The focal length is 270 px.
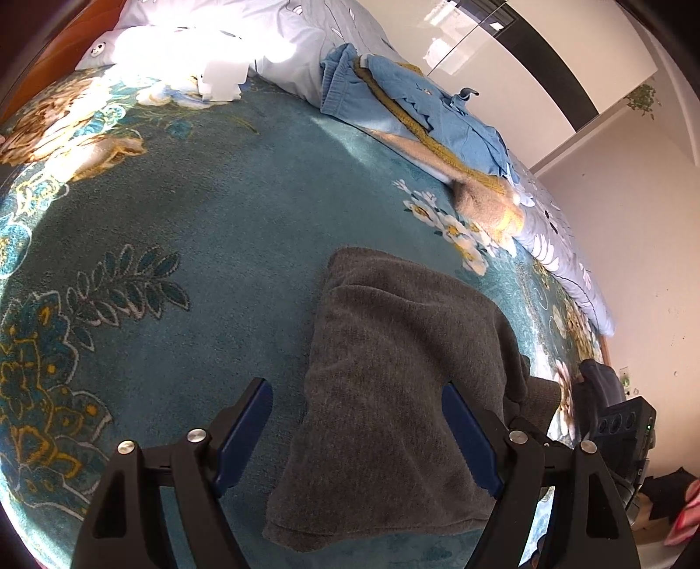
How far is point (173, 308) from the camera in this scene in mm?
149

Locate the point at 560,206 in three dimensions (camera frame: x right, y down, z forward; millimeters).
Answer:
(2370, -1173, 2254)

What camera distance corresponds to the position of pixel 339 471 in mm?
105

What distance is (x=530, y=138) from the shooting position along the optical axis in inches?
52.08

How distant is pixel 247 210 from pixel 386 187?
20.5 centimetres

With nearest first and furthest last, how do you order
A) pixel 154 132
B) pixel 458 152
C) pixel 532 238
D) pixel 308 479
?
pixel 308 479, pixel 154 132, pixel 458 152, pixel 532 238

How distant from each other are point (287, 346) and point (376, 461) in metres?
0.10

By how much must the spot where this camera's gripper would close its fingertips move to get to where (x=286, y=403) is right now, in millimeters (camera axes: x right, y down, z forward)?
(-45, 28, 36)

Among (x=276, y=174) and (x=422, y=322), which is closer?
(x=422, y=322)

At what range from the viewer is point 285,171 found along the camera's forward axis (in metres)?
0.26

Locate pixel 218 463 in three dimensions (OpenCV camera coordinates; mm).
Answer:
(-41, 46, 63)

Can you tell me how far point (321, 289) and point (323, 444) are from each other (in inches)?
5.24

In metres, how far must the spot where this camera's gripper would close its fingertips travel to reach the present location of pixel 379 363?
0.02

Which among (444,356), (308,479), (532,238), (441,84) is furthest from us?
(441,84)

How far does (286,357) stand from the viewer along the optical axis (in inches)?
7.07

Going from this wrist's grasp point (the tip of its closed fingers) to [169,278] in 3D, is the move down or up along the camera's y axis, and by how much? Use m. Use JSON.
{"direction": "up", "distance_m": 0.055}

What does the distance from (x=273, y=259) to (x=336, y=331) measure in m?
0.10

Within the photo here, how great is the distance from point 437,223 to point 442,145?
148 millimetres

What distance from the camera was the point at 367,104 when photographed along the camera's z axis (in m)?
0.31

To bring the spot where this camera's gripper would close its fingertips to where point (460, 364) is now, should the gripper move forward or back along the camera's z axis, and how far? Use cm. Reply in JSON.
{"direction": "forward", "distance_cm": 2.1}

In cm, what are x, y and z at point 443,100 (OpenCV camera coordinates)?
(17.5, -40.5, 38.8)

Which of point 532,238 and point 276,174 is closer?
point 276,174

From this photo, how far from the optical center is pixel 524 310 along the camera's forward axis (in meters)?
0.41

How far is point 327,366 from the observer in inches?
5.38

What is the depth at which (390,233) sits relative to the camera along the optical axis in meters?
0.30

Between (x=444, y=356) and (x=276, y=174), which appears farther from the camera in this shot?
(x=276, y=174)

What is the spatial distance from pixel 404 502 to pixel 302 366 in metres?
0.11
